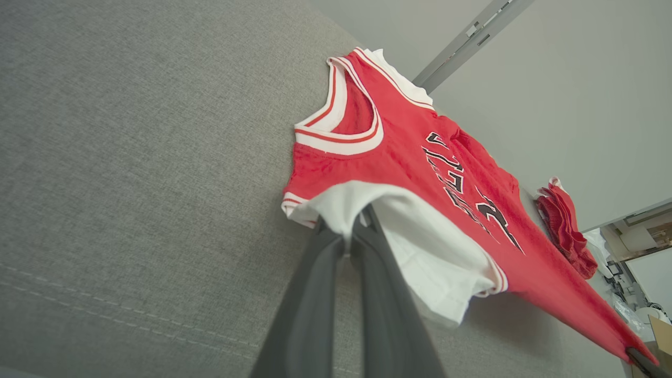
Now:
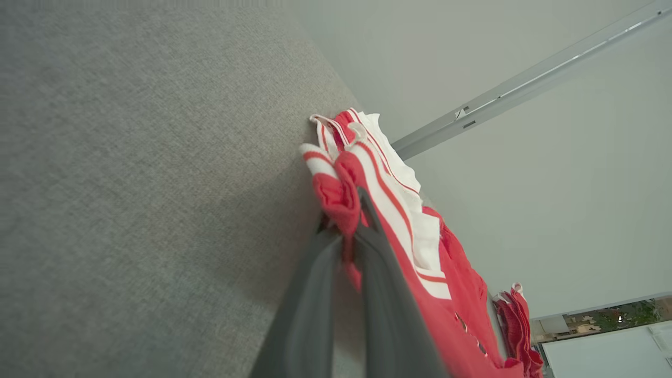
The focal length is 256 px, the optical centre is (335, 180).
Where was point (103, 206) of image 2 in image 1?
[209, 120]
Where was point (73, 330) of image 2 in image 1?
[214, 176]
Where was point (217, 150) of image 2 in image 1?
[259, 87]
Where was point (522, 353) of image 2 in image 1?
[564, 235]
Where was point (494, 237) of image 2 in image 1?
[537, 149]
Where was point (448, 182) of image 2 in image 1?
[476, 105]
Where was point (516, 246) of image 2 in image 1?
[564, 154]
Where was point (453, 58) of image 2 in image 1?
out of view
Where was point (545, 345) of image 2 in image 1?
[629, 263]
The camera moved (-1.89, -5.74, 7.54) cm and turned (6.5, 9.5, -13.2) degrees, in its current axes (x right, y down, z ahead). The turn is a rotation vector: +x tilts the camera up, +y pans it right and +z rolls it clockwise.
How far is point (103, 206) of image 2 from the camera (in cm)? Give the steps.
Match in image 1: (209, 120)
Lens distortion: too large to triangulate
Estimated depth ≈ 9.8 cm
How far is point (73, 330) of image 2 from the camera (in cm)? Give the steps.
Match in image 1: (214, 176)
Lens distortion: too large to triangulate
Estimated depth ≈ 8.1 cm
